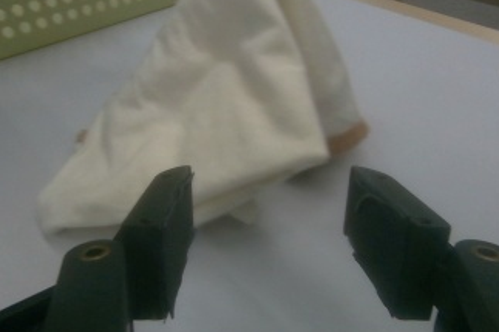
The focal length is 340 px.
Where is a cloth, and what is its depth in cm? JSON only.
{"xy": [232, 105], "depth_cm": 14.9}
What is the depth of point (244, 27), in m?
0.148
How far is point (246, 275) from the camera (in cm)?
16.1
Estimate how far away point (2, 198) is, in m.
0.194
